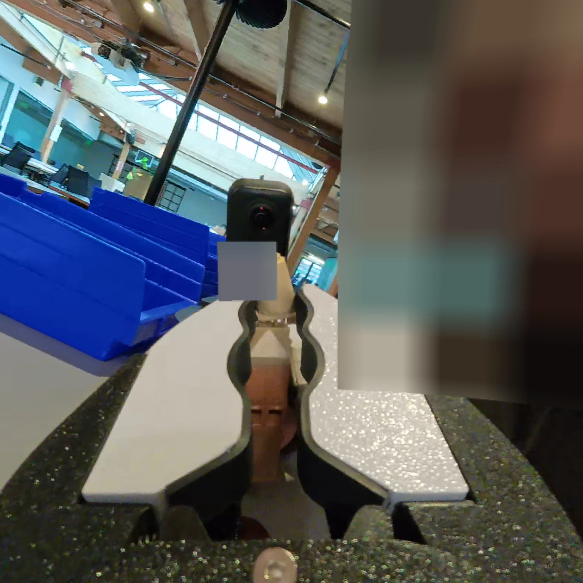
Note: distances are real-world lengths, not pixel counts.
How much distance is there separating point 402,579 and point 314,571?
11mm

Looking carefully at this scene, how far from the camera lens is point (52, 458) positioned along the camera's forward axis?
0.065m

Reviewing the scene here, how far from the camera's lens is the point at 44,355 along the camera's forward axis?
11.60 inches

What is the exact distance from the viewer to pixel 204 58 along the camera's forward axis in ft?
5.066

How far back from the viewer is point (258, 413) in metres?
0.136

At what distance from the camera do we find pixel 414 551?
0.050 meters

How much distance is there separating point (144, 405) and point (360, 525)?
0.160 feet

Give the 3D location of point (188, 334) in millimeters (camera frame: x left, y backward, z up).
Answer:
(29, -100, -13)

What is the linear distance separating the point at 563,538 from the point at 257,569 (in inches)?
1.84

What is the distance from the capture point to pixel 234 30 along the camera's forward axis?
4671mm

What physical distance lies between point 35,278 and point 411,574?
368 mm

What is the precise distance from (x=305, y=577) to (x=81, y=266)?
330mm

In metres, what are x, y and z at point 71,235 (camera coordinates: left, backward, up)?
(0.186, -0.311, 0.044)

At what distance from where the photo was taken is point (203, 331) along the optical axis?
10.2 cm

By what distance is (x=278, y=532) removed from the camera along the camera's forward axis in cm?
21.7

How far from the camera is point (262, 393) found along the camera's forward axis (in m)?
0.132

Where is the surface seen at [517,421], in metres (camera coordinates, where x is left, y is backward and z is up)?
(-0.190, -0.316, -0.113)
